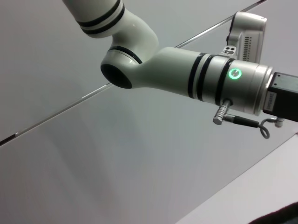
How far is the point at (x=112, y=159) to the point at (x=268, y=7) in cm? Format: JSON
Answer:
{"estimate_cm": 47.4}
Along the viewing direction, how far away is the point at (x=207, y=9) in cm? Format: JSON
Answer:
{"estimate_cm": 56.4}
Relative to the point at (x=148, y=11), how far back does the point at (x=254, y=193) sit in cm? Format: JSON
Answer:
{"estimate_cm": 17.8}
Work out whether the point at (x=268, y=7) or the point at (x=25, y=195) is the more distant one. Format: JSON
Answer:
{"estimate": "point at (x=268, y=7)"}
